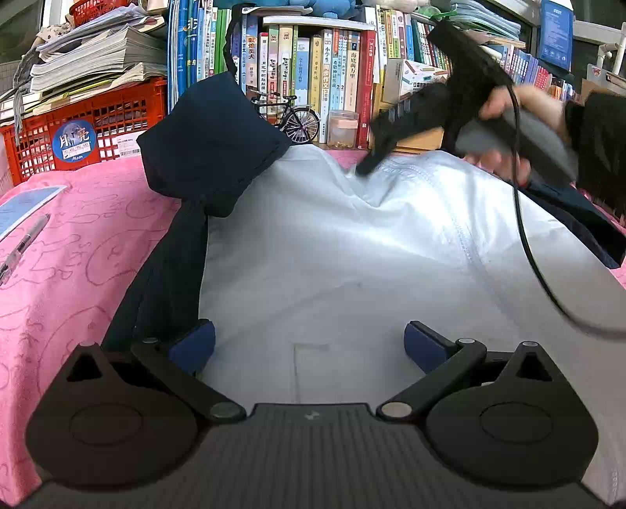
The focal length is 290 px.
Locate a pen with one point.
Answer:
(24, 247)

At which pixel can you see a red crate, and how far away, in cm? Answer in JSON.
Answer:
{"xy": [86, 129], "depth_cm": 34.7}

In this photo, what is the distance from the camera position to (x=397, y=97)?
461 millimetres

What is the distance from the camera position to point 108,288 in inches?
6.58

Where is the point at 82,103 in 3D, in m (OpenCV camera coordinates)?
(-0.368, -0.240, 0.312)

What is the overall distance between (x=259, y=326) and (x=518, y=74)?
78.6 cm

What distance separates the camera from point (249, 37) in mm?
378

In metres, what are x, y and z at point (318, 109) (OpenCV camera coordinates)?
(0.011, -0.263, 0.490)

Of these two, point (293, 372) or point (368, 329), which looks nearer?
point (293, 372)

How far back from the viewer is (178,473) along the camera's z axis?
3.7cm

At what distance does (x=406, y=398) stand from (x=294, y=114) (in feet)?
1.639

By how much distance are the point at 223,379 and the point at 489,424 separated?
4.40 inches

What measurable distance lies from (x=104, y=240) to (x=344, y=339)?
0.220 meters

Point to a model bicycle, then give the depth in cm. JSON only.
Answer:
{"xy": [290, 118], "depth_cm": 47.2}

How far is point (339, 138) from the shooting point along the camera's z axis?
49.5 centimetres

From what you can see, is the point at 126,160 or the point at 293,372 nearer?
the point at 293,372

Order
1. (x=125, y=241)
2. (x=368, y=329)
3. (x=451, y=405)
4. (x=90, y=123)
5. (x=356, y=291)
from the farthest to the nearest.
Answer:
(x=90, y=123)
(x=125, y=241)
(x=356, y=291)
(x=368, y=329)
(x=451, y=405)

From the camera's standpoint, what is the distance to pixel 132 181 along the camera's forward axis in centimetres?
32.3

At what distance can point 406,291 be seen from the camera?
6.74 inches

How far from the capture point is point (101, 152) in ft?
1.237
